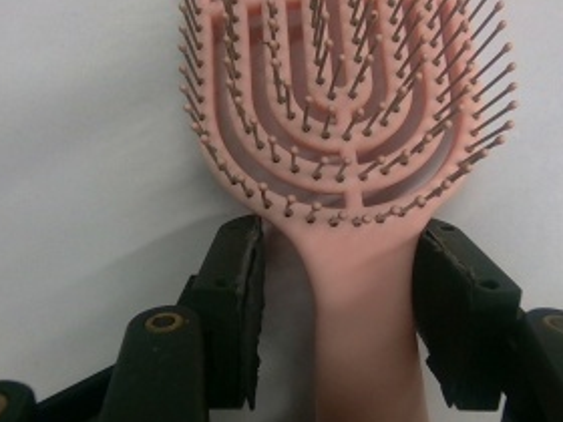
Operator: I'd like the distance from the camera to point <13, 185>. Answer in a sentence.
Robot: The distance between the lens and point <13, 185> is 12.0cm.
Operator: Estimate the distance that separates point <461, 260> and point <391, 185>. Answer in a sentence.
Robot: The actual distance between point <461, 260> and point <391, 185> is close to 2.1cm.
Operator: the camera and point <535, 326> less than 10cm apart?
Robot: yes
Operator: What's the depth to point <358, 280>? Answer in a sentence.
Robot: The camera is separated from point <358, 280> by 8.5cm.
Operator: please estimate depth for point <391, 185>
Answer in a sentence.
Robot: The camera is separated from point <391, 185> by 8.7cm.
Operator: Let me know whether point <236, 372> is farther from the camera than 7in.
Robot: no
